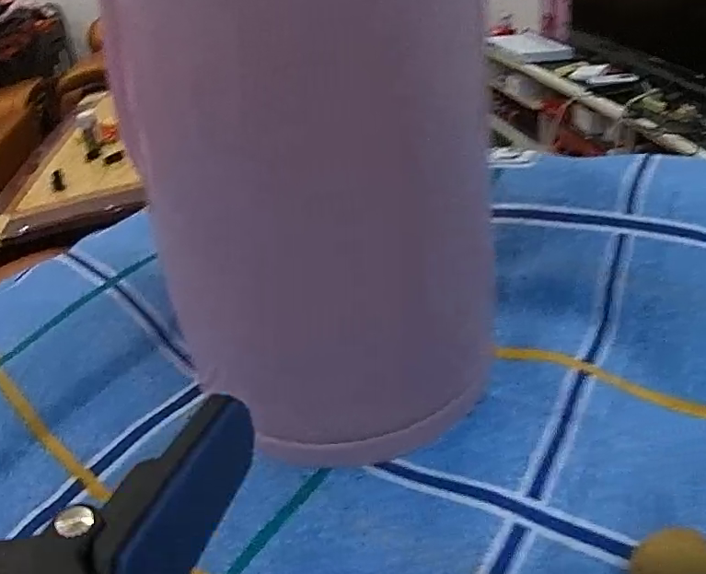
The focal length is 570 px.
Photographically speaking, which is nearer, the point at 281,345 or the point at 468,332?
the point at 281,345

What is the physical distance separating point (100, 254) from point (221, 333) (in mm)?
153

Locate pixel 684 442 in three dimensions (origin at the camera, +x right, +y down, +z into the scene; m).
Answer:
(0.123, 0.063, 0.183)

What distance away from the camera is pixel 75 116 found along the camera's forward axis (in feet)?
6.471

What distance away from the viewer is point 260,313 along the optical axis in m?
0.179

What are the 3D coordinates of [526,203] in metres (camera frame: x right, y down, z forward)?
(0.090, -0.044, 0.281)

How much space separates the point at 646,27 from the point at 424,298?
1.776m

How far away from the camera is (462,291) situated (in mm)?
195

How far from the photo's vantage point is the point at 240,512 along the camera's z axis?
0.634ft

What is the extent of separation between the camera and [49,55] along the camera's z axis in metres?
3.108

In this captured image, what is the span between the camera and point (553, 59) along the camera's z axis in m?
1.850

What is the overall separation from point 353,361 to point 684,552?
121mm

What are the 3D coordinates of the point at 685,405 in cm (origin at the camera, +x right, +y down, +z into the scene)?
(13.3, 5.2, 19.8)

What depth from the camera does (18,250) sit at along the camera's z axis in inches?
48.10

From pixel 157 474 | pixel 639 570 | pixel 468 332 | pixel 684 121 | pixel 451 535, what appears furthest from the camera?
pixel 684 121

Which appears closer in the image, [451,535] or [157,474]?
[157,474]

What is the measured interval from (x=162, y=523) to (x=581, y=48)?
216.2 cm

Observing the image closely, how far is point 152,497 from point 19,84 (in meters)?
3.732

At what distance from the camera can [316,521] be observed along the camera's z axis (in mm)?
189

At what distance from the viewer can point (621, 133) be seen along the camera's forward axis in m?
1.424

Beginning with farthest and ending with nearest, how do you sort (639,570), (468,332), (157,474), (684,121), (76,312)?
(684,121)
(76,312)
(468,332)
(639,570)
(157,474)

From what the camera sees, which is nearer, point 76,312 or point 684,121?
point 76,312

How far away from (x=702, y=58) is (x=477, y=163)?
5.174ft
